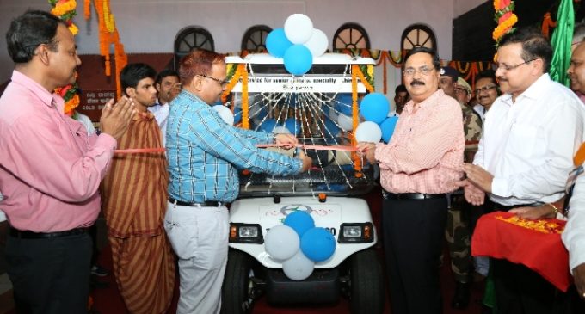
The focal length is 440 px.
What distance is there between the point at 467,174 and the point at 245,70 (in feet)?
5.30

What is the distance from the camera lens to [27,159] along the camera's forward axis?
5.33 ft

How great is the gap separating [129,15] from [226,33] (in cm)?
247

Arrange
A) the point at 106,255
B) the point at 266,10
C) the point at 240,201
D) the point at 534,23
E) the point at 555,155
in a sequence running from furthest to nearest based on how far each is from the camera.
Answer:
the point at 266,10
the point at 534,23
the point at 106,255
the point at 240,201
the point at 555,155

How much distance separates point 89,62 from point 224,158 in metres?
9.95

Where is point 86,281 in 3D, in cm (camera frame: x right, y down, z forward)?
(-89, 54, 191)

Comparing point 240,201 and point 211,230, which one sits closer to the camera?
point 211,230

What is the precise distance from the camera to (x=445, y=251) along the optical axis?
450 centimetres

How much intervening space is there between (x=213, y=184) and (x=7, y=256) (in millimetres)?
956

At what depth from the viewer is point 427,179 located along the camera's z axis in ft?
7.65

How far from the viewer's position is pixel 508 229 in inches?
69.6

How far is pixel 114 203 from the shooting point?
2736mm

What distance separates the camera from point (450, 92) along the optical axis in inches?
144

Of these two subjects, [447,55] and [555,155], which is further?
[447,55]

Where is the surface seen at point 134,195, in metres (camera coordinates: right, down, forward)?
(-0.98, 0.24, 2.74)

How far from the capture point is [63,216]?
1792 millimetres

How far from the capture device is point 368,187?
9.96ft

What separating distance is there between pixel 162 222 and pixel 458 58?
403 inches

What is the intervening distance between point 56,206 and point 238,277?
1237 mm

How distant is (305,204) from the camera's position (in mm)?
2865

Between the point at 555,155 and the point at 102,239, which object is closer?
the point at 555,155

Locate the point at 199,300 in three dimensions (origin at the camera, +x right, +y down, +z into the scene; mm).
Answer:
(-503, 774, 2387)

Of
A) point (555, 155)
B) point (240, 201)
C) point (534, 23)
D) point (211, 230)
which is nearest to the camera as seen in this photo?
point (555, 155)
